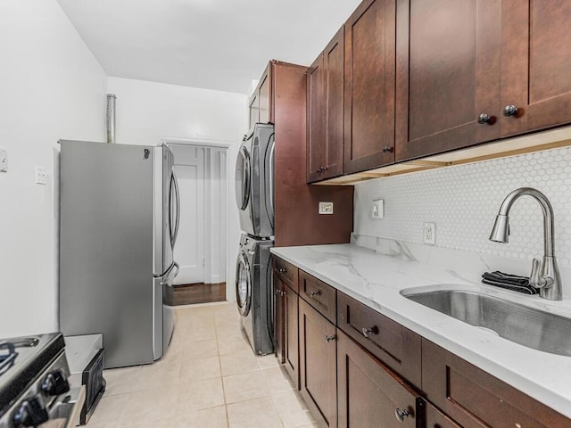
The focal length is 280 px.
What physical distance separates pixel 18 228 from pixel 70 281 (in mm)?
582

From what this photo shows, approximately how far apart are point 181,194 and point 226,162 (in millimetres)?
986

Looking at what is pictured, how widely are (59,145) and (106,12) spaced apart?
107 centimetres

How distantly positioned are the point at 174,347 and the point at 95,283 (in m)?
0.85

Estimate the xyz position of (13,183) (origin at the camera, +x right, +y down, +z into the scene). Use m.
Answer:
(-1.50, -0.17, 1.56)

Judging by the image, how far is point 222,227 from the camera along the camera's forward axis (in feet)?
13.6

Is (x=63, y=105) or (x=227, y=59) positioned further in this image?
(x=227, y=59)

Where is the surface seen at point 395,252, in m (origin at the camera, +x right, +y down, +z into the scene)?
(0.70, 0.25, 1.80)

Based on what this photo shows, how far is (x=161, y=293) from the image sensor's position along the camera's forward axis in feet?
7.23

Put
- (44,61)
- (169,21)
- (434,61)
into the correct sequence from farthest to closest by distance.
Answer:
1. (169,21)
2. (44,61)
3. (434,61)

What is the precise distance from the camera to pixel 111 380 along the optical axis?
1.97 m

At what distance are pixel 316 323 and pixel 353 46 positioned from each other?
149 cm

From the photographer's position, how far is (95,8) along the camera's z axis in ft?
6.86

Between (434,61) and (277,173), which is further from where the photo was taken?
(277,173)

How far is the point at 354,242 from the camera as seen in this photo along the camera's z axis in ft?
7.51

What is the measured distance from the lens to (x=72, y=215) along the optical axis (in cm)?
203

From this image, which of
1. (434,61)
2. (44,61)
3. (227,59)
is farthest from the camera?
(227,59)

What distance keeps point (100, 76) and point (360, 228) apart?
9.79ft

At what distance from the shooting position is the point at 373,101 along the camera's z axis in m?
1.40

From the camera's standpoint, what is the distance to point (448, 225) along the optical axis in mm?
1453

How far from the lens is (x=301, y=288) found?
1.60 m

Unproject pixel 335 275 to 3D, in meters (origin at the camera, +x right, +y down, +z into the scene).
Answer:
(0.22, 0.28, 1.26)
